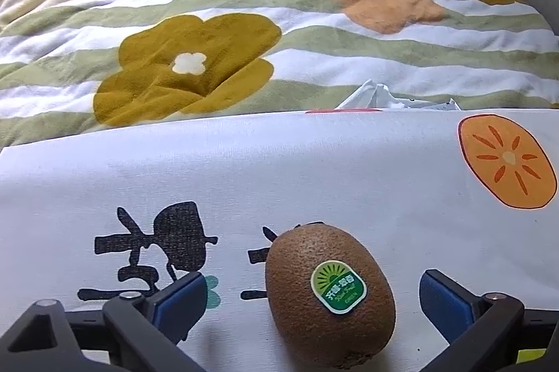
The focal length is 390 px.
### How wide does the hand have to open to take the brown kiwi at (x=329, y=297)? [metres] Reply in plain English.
Edge to edge, the brown kiwi at (x=329, y=297) spans 0.05 metres.

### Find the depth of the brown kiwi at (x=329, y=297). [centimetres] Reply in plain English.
Along the camera's viewing axis, the brown kiwi at (x=329, y=297) is 14 centimetres out.

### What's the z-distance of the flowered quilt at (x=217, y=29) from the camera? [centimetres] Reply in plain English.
The range from the camera to the flowered quilt at (x=217, y=29) is 55 centimetres.

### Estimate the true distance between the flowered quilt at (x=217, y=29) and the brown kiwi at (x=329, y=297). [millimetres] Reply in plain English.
The distance from the flowered quilt at (x=217, y=29) to the brown kiwi at (x=329, y=297) is 527 millimetres.

